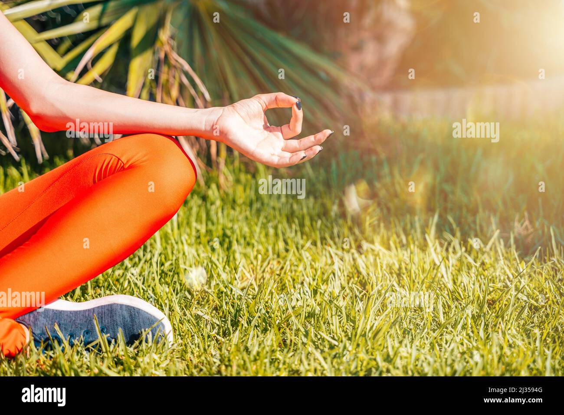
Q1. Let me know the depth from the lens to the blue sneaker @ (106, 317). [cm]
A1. 115.5 cm

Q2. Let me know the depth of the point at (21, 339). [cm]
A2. 110.5 cm

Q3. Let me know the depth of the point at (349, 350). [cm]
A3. 111.4 cm

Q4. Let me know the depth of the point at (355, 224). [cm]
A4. 166.2 cm

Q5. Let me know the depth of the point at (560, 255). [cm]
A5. 148.4 cm

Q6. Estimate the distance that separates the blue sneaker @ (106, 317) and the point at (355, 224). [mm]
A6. 656 mm

